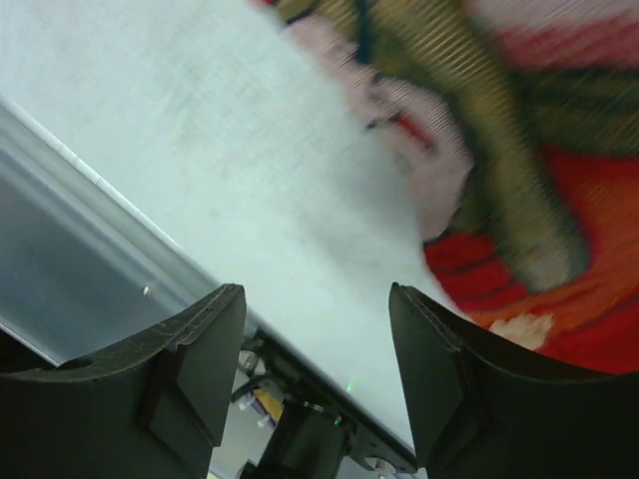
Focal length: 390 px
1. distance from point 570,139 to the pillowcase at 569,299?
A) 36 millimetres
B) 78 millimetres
B
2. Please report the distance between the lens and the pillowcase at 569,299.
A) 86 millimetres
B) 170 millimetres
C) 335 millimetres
B
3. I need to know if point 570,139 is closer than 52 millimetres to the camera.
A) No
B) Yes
A
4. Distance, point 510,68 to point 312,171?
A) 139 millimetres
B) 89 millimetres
B
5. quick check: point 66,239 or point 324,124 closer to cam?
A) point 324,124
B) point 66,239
A
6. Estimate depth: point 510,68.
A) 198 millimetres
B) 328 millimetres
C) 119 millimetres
C
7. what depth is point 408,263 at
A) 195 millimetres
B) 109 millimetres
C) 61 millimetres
A
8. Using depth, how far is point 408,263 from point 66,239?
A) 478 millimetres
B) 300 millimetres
B
